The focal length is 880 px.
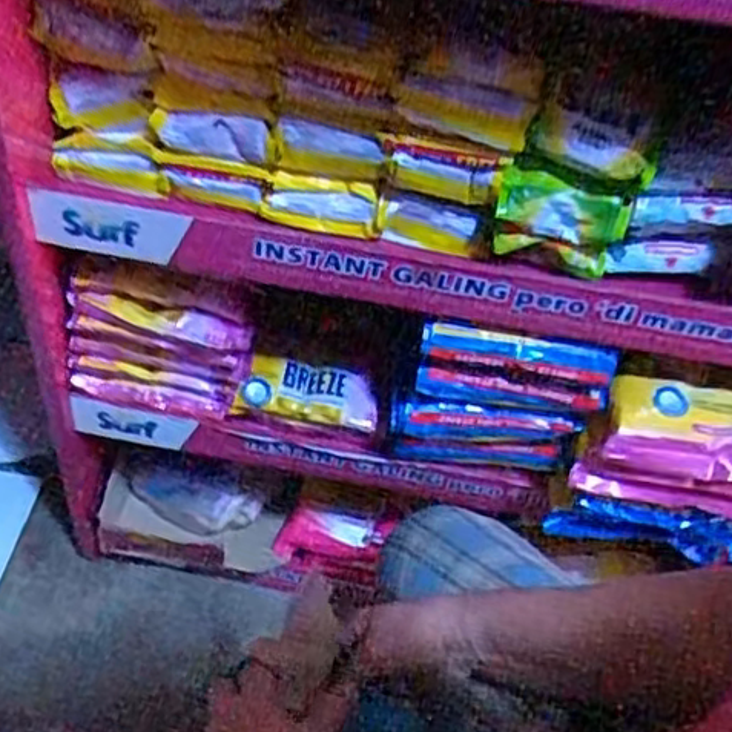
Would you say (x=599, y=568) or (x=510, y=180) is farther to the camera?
(x=599, y=568)

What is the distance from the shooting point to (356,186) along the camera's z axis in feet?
2.05

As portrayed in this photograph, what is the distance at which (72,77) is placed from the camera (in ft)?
1.93

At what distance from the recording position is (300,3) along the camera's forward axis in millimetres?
506

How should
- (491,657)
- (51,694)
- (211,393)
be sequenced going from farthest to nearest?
(51,694), (211,393), (491,657)

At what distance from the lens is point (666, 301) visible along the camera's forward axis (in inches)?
23.53

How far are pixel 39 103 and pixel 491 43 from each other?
30.9 cm

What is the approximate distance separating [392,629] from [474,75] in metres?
0.35

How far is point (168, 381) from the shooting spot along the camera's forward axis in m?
0.75

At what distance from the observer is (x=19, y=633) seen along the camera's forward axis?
0.91 m

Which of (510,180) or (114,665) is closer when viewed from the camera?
(510,180)

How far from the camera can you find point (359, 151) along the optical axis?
0.60 meters

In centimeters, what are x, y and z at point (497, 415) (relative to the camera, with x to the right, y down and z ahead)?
(10.3, 3.9, 69.8)

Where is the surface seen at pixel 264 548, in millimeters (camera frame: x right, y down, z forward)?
(-112, 201, 951)

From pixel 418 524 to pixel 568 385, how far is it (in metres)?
0.16

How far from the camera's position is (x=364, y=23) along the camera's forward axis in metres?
0.51

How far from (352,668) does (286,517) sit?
0.41 metres

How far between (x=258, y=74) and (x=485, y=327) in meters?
0.23

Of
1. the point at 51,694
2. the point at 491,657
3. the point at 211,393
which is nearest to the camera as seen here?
the point at 491,657

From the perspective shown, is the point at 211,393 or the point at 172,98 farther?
the point at 211,393

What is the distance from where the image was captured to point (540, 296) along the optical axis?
1.994 feet

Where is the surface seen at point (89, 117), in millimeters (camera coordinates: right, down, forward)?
(-194, -174, 606)

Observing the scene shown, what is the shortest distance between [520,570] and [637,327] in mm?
190
